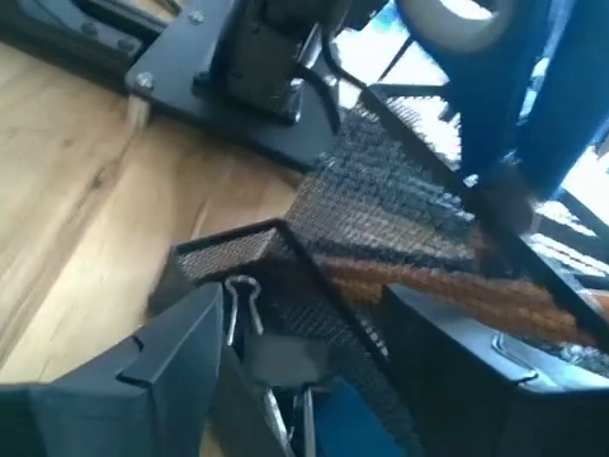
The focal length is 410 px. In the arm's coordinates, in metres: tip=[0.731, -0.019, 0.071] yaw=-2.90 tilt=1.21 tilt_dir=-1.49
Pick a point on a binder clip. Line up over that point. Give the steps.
Binder clip: pixel (259, 342)
Spot straight below the gripper: (253, 363)
Gap right in the picture: about 0.001 m
Gap up in the picture: about 0.007 m
Picture right, in the arm's axes = (cos(yaw), sin(yaw)) = (cos(-2.90), sin(-2.90)) = (-0.971, -0.239)
Picture up, in the arm's axes = (-sin(yaw), cos(yaw)) = (0.239, -0.971)
Move = gap right * picture right + gap up * picture up = 0.001 * (-0.971, -0.239) + 0.007 * (0.239, -0.971) = (0.001, -0.007) m
Goal = tip + move = (0.731, -0.019) + (0.001, -0.007) = (0.732, -0.026) m
Distance to move = sqrt(0.001^2 + (-0.007)^2) = 0.007 m
Lined up before moving (within 0.02 m)? 0.007 < 0.02, so yes
